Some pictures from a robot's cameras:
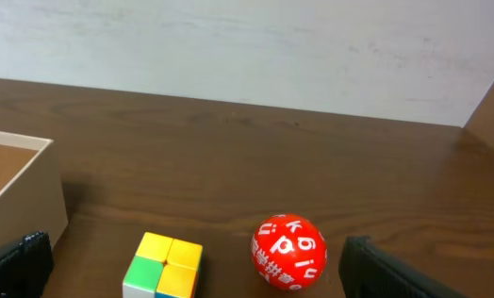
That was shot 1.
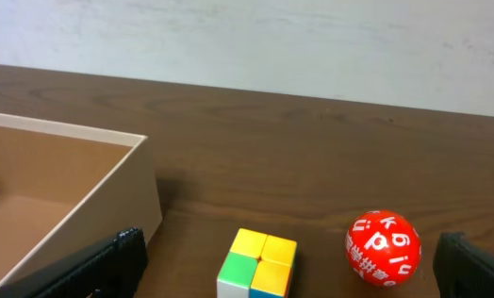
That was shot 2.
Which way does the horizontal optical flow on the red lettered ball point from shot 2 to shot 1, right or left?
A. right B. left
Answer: B.
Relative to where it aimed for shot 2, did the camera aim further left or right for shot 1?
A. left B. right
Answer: B.
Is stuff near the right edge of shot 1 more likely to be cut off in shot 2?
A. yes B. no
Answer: A.
